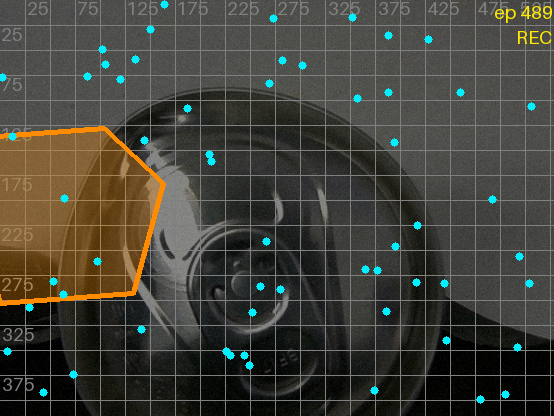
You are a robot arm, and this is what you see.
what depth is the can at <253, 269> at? 74 millimetres.
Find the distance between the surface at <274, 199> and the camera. 78 millimetres.
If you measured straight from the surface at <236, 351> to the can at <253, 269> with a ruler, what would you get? 14 millimetres.
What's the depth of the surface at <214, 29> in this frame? 233 millimetres.
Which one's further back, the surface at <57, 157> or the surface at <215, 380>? The surface at <57, 157>.
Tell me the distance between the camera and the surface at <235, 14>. 234 millimetres.
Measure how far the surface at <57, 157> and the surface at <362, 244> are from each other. 203 millimetres.
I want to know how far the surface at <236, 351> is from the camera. 72 millimetres.
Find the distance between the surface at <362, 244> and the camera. 79 millimetres.
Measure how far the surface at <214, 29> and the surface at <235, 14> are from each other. 15 millimetres.
